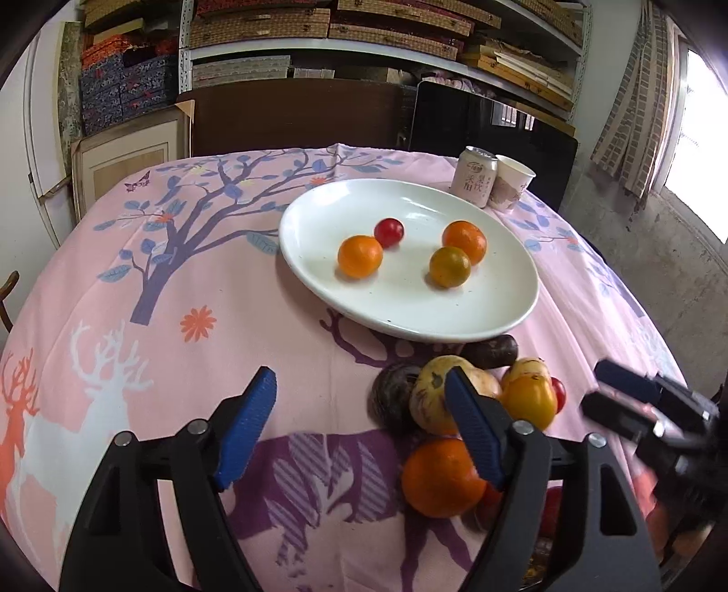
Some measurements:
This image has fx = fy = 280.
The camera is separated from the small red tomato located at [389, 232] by 268 millimeters.
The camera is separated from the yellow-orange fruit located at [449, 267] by 228 millimeters.
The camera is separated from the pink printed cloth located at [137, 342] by 169 millimeters.
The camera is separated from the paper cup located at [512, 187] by 372 millimeters.
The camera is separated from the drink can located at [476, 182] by 371 millimeters.
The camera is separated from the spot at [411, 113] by 951 millimeters.
